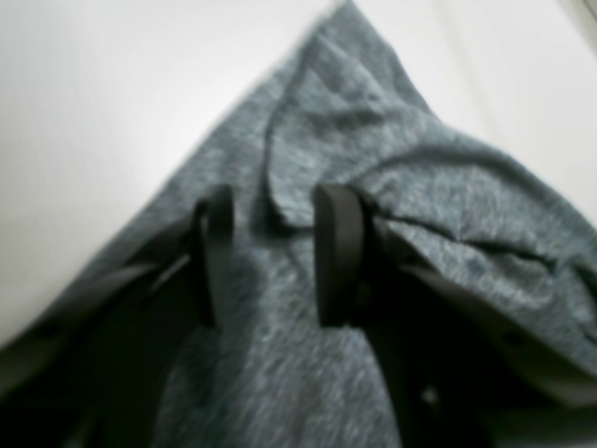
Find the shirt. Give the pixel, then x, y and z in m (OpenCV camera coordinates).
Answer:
(433, 205), at (0.076, -0.010, 0.195)

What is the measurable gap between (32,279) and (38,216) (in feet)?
0.072

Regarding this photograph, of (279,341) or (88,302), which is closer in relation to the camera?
(88,302)

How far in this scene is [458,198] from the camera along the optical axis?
20.8 cm

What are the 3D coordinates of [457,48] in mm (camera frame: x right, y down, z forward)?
(110, -122, 242)

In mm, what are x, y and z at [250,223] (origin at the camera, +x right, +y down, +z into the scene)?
(-21, 0, 143)

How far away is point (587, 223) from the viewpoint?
11.05 inches

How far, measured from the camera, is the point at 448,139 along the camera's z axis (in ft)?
0.676

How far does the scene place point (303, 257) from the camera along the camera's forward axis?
5.92 inches

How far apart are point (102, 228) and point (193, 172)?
0.040 m

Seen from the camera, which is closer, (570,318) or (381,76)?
(381,76)

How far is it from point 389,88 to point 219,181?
0.111 metres

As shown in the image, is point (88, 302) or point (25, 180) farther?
point (25, 180)

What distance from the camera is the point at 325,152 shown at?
0.164m

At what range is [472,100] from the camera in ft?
0.784

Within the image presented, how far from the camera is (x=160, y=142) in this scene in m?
0.134

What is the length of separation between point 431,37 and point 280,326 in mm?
211

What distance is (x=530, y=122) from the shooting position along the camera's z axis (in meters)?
0.269
